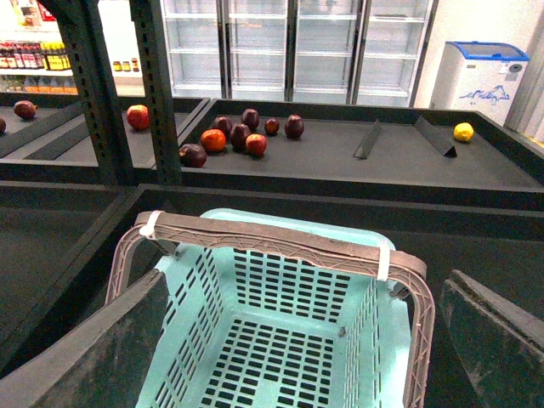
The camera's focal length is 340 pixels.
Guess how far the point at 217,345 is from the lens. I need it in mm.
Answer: about 539mm
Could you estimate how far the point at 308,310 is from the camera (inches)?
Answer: about 22.5in
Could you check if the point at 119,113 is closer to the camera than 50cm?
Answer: no
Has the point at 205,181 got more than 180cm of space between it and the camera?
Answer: no
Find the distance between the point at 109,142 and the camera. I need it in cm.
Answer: about 82.1cm
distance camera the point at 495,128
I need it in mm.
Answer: about 1350mm
